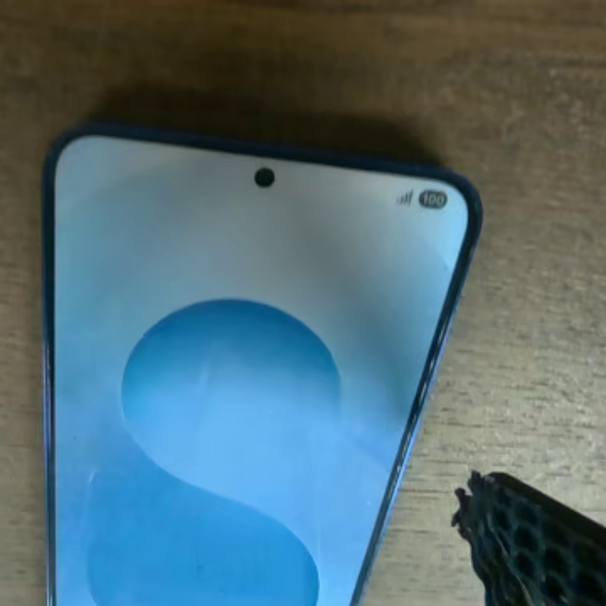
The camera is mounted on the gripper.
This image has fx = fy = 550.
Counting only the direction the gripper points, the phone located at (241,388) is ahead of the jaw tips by 2 cm.
